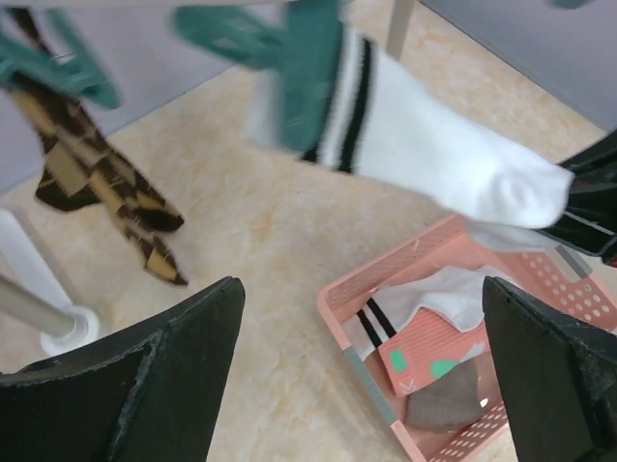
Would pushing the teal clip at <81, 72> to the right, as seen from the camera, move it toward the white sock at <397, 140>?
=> yes
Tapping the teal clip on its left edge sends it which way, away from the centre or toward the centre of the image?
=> toward the centre
